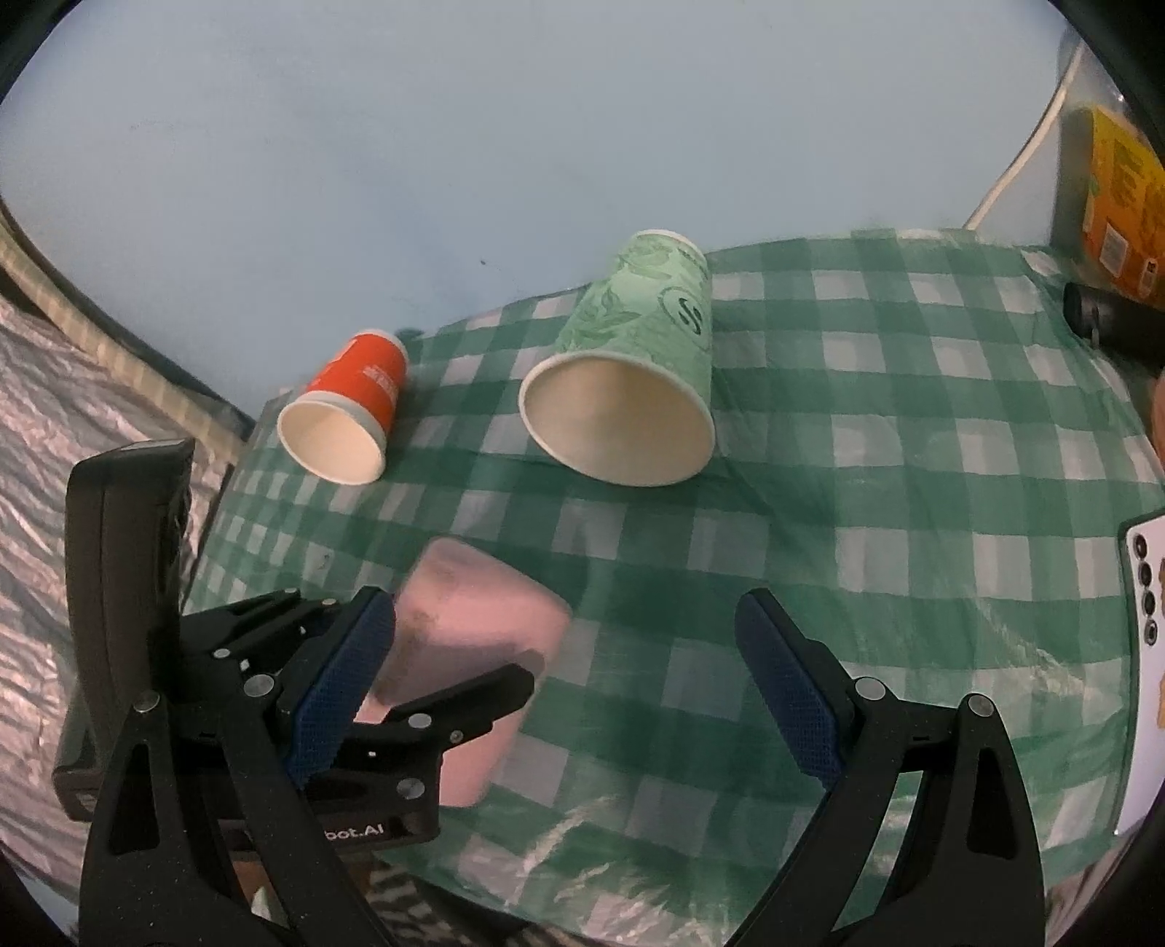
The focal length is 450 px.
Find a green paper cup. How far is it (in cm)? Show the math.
Position in the image: (617, 406)
Endpoints: (612, 273), (618, 484)
Size in pixels = √((618 − 612)² + (484 − 273)²) = 211 px
Actual size ≈ 10.2 cm
Depth = focal length × actual size ÷ size in pixels = 450 × 10.2 ÷ 211 = 21.8 cm
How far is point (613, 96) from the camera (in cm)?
19.2
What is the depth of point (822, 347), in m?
0.212
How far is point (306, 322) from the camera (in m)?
0.399
